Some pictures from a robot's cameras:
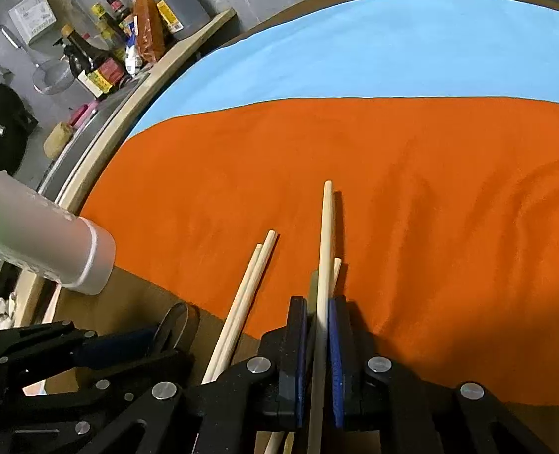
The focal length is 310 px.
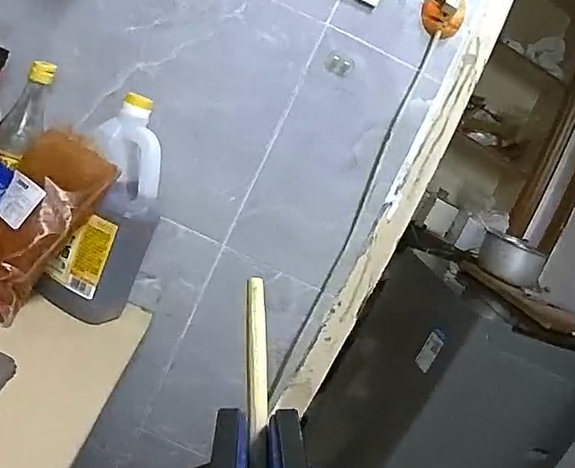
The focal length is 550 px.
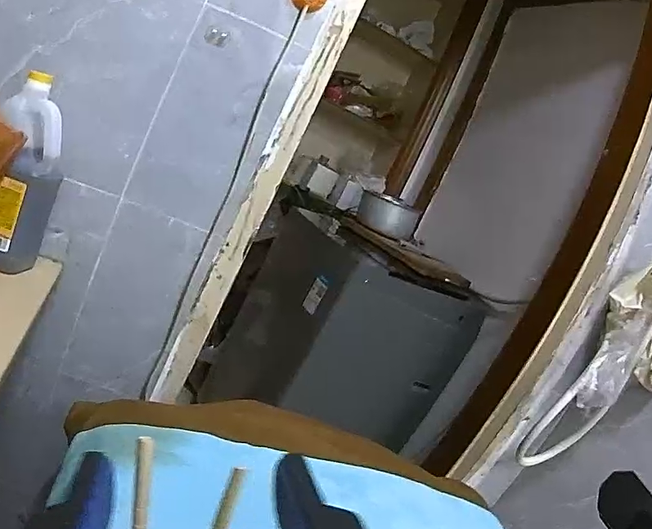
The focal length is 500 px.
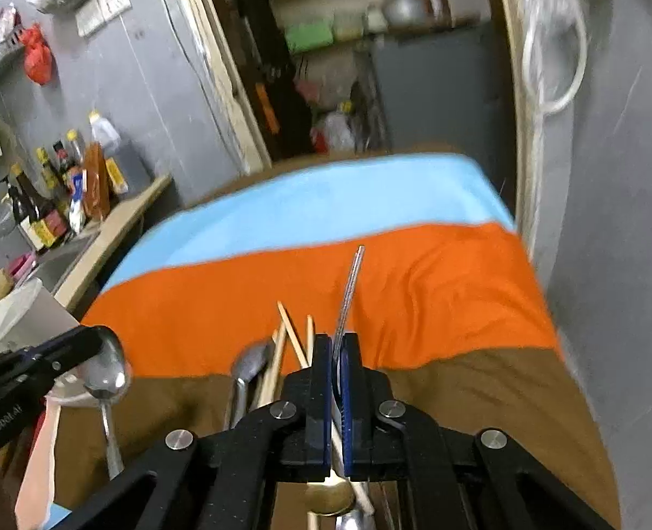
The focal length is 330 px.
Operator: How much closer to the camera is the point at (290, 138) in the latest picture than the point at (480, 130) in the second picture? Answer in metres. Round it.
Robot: 0.44 meters
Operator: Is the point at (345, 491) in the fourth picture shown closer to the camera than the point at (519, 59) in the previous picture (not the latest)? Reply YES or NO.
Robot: YES
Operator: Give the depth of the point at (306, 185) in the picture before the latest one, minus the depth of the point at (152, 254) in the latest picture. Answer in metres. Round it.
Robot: 1.55 meters
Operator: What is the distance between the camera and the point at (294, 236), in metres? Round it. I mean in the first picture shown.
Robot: 0.15 meters
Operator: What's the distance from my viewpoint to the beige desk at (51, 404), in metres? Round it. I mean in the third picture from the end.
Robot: 0.43 meters
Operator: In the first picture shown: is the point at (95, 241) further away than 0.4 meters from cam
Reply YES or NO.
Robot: NO
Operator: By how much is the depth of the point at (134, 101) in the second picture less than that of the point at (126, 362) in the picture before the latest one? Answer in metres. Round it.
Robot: 0.16 meters
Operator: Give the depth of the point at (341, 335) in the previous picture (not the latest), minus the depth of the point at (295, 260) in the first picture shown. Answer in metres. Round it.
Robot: 1.09 meters
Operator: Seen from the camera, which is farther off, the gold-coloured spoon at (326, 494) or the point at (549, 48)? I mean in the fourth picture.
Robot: the point at (549, 48)
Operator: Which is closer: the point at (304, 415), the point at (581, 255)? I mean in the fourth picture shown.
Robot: the point at (304, 415)
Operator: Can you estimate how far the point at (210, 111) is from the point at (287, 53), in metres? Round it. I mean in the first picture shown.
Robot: 0.09 meters
